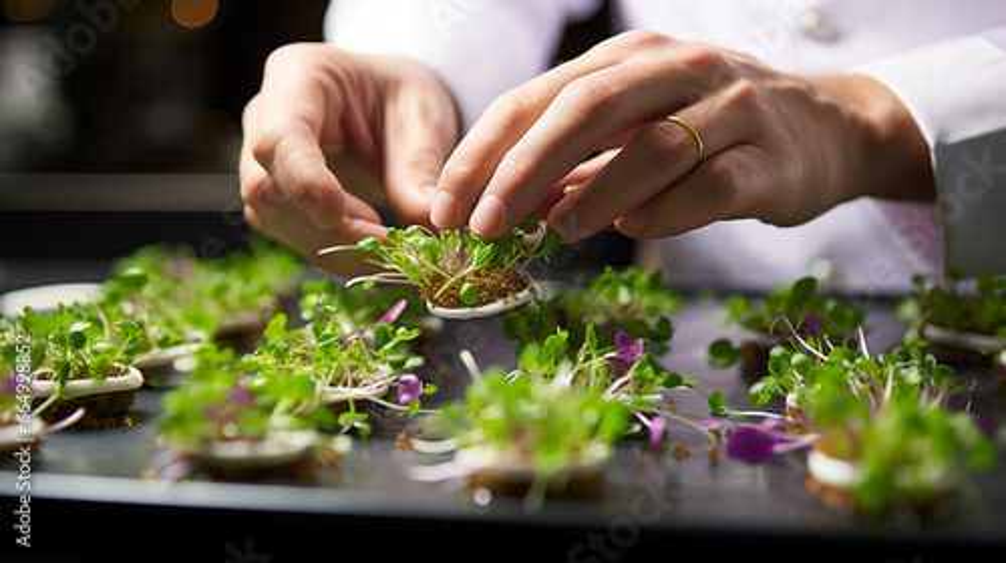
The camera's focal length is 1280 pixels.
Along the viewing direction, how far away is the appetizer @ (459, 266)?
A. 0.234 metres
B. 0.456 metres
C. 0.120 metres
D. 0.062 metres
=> B
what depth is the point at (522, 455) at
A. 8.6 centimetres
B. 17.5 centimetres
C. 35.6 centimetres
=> C
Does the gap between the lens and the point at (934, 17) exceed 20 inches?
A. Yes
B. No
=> A
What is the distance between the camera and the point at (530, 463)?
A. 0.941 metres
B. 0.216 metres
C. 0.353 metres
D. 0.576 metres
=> C
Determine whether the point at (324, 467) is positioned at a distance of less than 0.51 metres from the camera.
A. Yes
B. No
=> A
